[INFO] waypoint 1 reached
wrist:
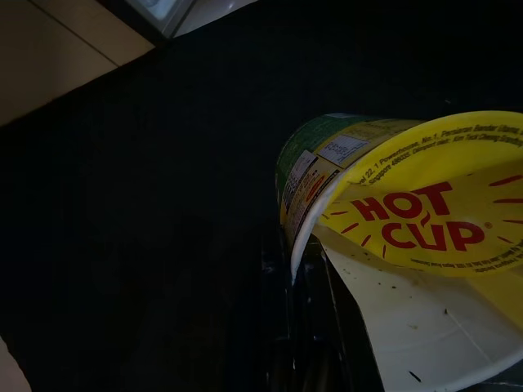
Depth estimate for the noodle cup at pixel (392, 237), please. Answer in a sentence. Seen from the camera, the noodle cup at pixel (392, 237) lies at a depth of 5.4in.
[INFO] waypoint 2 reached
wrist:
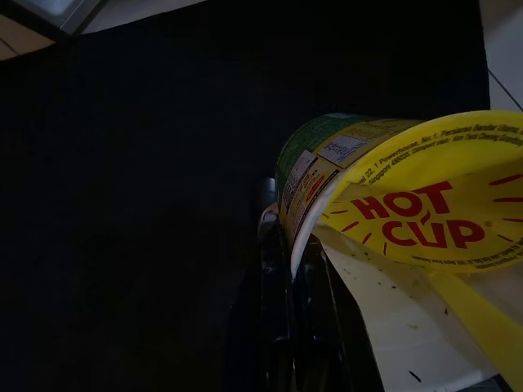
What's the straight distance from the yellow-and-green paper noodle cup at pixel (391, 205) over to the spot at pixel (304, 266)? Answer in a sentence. Taking depth into account, the yellow-and-green paper noodle cup at pixel (391, 205) and the spot at pixel (304, 266) are 2.9in apart.
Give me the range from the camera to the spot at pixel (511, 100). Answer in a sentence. Looking through the camera, the spot at pixel (511, 100) is about 24.8in away.
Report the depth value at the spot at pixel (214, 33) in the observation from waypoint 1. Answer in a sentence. Seen from the camera, the spot at pixel (214, 33) in the observation from waypoint 1 lies at a depth of 22.3in.
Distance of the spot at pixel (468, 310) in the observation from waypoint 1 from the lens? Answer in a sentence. From the lens, the spot at pixel (468, 310) in the observation from waypoint 1 is about 4.8in away.
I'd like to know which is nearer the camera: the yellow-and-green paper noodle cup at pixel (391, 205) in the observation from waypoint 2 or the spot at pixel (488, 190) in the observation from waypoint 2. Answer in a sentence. Out of the yellow-and-green paper noodle cup at pixel (391, 205) in the observation from waypoint 2 and the spot at pixel (488, 190) in the observation from waypoint 2, closest to the camera is the spot at pixel (488, 190) in the observation from waypoint 2.
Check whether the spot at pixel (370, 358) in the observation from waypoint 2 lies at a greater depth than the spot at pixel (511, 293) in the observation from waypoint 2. No.
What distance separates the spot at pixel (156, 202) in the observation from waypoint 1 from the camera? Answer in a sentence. The spot at pixel (156, 202) in the observation from waypoint 1 lies at roughly 23.6in from the camera.
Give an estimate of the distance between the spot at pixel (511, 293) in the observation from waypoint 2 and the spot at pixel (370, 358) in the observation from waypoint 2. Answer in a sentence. The segment joining the spot at pixel (511, 293) in the observation from waypoint 2 and the spot at pixel (370, 358) in the observation from waypoint 2 has a length of 3.8in.
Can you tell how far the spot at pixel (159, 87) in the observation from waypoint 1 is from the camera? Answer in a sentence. The spot at pixel (159, 87) in the observation from waypoint 1 sits 22.7in from the camera.
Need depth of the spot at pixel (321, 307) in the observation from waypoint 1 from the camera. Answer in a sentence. The spot at pixel (321, 307) in the observation from waypoint 1 lies at roughly 2.7in from the camera.
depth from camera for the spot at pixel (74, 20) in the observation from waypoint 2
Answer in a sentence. In camera coordinates, the spot at pixel (74, 20) in the observation from waypoint 2 has a depth of 21.1in.
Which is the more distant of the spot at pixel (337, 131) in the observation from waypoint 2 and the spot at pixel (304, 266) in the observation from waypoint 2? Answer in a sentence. Looking at the spot at pixel (337, 131) in the observation from waypoint 2 and the spot at pixel (304, 266) in the observation from waypoint 2, the one further back is the spot at pixel (337, 131) in the observation from waypoint 2.
